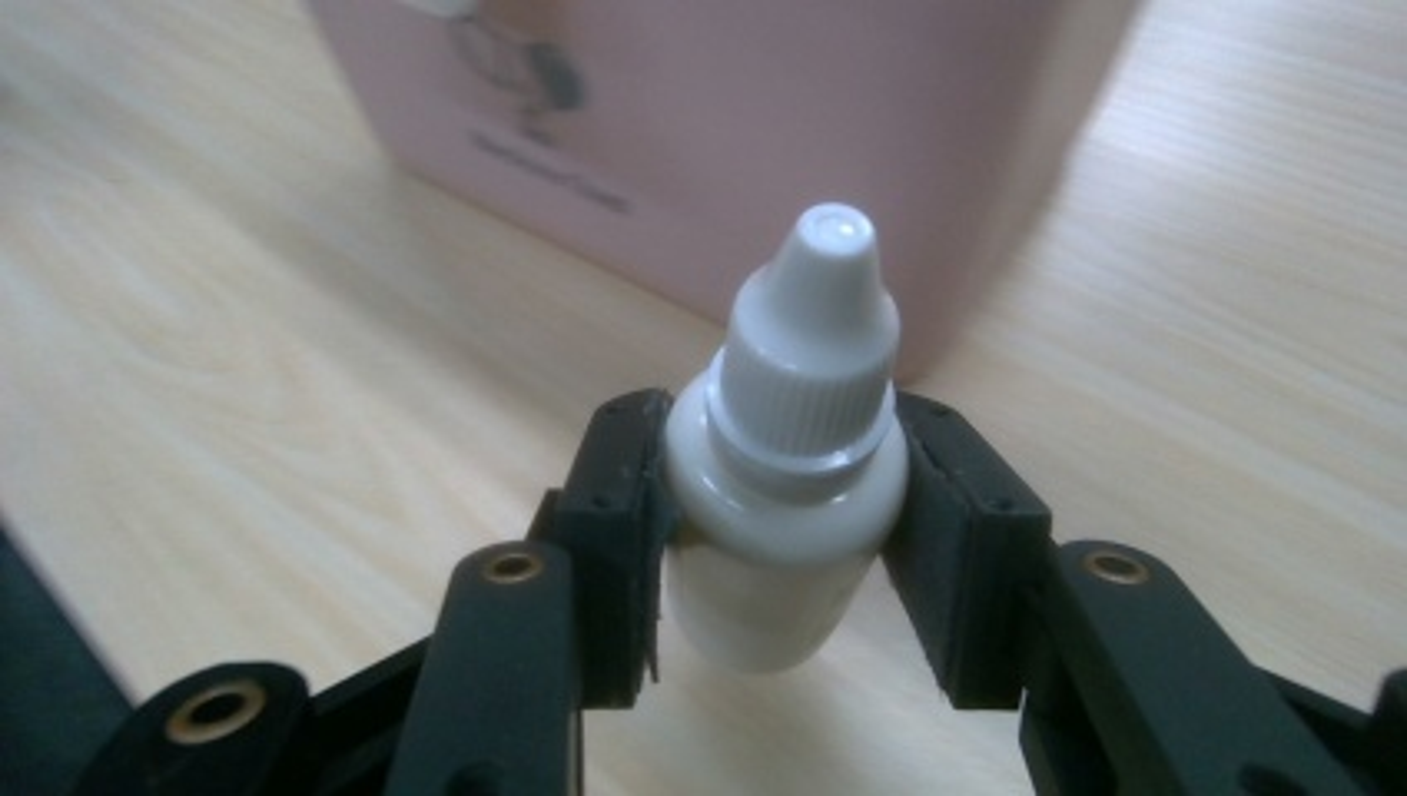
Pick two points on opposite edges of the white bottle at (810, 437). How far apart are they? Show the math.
True size ~ 2.8 cm
Edges: (668, 437), (900, 437)
Size in pixels = 900 - 668 = 232 px
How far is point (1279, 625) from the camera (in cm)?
14.9
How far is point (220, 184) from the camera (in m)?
0.26
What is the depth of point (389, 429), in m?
0.19
